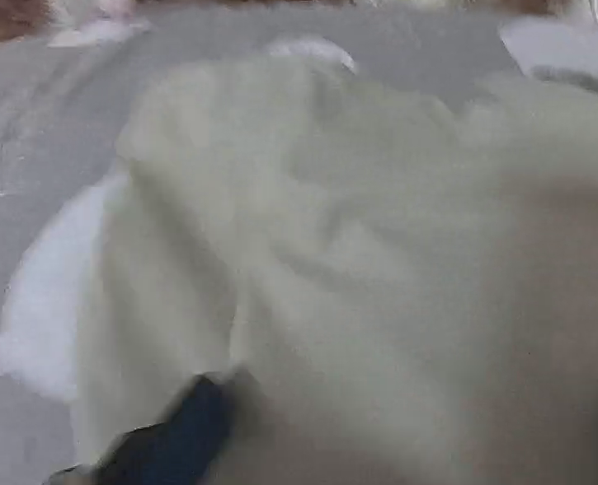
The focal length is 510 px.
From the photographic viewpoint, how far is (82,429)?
0.580 feet

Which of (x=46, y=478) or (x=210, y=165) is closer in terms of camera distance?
(x=46, y=478)

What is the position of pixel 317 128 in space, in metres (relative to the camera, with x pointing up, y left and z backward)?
(0.058, -0.008, -0.258)

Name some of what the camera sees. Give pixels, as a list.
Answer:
- cream garment (462, 249)

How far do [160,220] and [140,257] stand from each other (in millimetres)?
20

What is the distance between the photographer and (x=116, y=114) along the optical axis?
275 millimetres

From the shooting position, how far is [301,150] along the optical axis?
0.25 meters

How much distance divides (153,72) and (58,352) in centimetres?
18.1

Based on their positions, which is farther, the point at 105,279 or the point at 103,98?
the point at 103,98

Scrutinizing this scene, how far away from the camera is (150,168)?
0.817 feet

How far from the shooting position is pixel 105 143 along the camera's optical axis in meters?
0.26

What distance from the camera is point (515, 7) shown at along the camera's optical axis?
0.41m

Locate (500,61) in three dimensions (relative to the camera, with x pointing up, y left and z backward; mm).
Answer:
(123, -130, -306)

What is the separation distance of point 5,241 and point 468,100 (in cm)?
26.7

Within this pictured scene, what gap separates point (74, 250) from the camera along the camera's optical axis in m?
0.22

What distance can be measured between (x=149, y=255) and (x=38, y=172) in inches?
3.74

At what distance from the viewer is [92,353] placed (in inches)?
7.68
